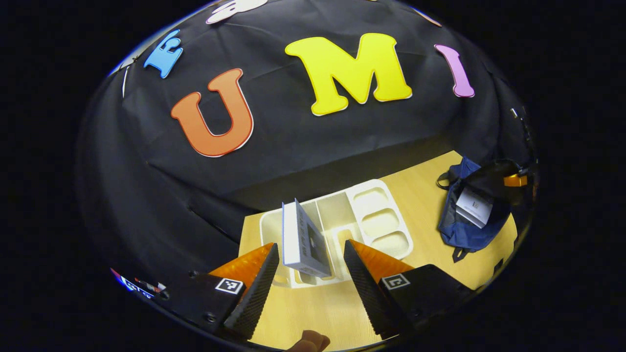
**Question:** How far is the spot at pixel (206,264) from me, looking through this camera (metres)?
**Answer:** Approx. 0.547 m.

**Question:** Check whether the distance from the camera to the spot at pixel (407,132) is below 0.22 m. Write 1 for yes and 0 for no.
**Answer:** 0

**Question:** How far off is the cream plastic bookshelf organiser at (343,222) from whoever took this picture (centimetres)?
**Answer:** Approx. 47.2 cm.

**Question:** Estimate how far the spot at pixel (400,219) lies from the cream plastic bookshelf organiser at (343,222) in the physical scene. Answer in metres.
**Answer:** Approx. 0.209 m.

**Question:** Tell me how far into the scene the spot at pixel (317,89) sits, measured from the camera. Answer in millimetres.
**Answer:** Approx. 340 mm.

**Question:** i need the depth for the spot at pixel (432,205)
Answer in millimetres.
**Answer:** Approx. 434 mm.

